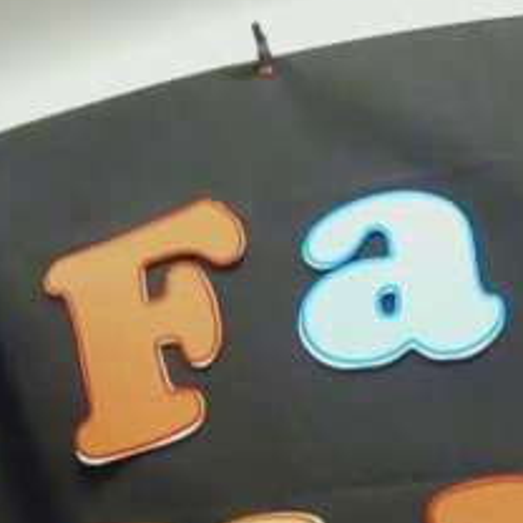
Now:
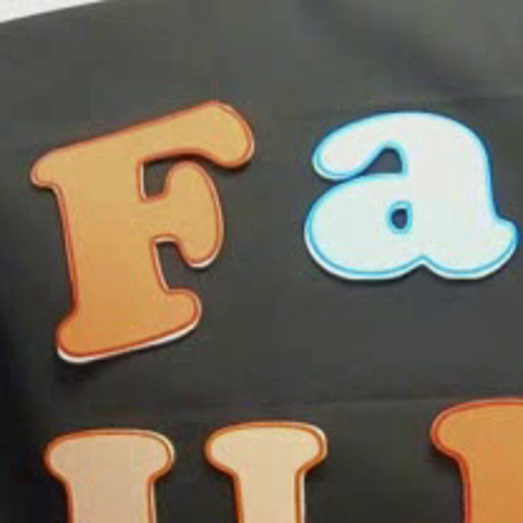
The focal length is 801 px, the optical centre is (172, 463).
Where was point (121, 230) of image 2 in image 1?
[128, 333]
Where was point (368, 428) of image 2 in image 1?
[367, 515]
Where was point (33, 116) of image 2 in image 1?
[44, 223]
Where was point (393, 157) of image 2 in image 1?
[379, 240]
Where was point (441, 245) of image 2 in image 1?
[429, 326]
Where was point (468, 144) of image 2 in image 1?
[452, 219]
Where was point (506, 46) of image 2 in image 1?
[486, 110]
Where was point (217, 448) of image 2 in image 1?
out of view
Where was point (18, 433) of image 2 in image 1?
out of view
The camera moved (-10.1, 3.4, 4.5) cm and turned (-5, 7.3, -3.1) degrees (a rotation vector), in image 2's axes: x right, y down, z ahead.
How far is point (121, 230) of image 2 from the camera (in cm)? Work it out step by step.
In image 1: (128, 333)
Lens distortion: too large to triangulate
Depth by eye ≈ 86.4 cm
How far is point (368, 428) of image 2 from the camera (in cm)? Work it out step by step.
In image 1: (367, 515)
Lens distortion: too large to triangulate
Depth by eye ≈ 78.6 cm
